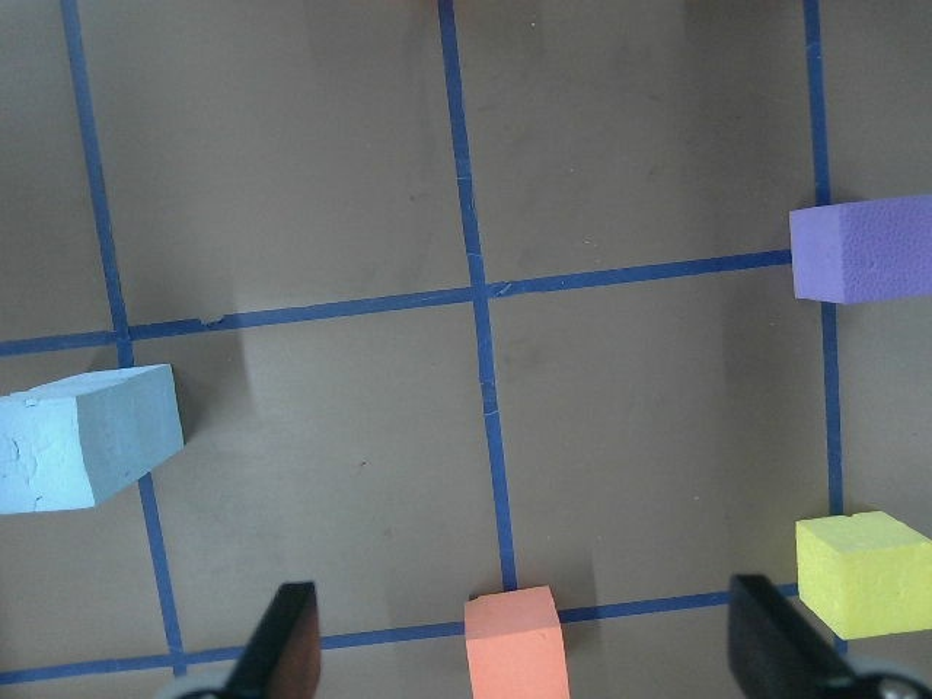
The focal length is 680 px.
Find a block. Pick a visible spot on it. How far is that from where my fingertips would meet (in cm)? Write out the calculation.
Where the fingertips would meet: at (518, 593), depth ≈ 16.0 cm
Block: at (865, 564), depth ≈ 42.6 cm
Ahead = object depth − fingertip depth = 42.6 − 16.0 = 26.6 cm
Right of the fingertips ≈ 23.9 cm
Down from the fingertips ≈ 7.8 cm
Total distance = √(ahead² + right² + down²) = √(26.6² + 23.9² + 7.8²) = 36.6 cm
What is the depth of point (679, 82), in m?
0.445
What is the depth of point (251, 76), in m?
0.442
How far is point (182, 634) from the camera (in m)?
0.490
